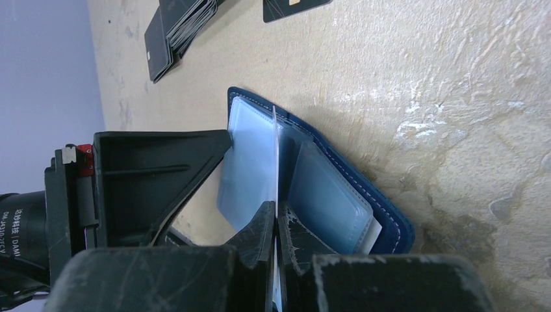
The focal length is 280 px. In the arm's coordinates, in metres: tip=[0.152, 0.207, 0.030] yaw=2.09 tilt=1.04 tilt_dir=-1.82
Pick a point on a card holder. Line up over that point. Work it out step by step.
Card holder: at (341, 207)
Spot straight below the gripper: (310, 200)
Gap right in the picture: about 0.032 m
Gap up in the picture: about 0.007 m, ignoring height (the point only appears below the landing spot because of the viewpoint)
Picture right, in the arm's axes = (cos(yaw), sin(yaw)) = (cos(2.09), sin(2.09)) = (-0.496, 0.868)
Picture up, in the arm's axes = (-sin(yaw), cos(yaw)) = (-0.868, -0.496)
Move = gap right * picture right + gap up * picture up = 0.032 * (-0.496, 0.868) + 0.007 * (-0.868, -0.496) = (-0.022, 0.024) m
New position = tip + move = (0.152, 0.207) + (-0.022, 0.024) = (0.130, 0.231) m
Length of the move = sqrt((-0.022)^2 + 0.024^2) = 0.033 m
Lined up already (within 0.02 m)? 0.033 >= 0.02, so no
